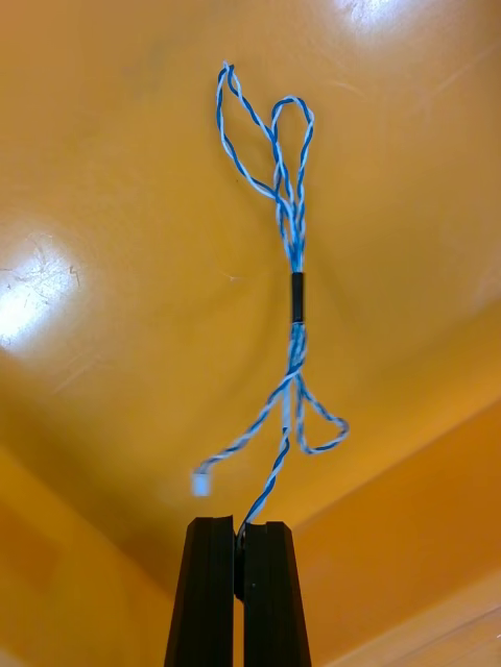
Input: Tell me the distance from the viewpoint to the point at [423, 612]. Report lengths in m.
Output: 0.148 metres.
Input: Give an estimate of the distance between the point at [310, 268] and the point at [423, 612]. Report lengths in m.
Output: 0.136 metres.
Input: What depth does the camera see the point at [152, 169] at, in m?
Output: 0.156 metres.
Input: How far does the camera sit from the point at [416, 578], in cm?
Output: 15.8 centimetres.
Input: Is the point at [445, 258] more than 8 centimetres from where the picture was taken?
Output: Yep.
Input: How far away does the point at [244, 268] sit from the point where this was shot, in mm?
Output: 169 millimetres.
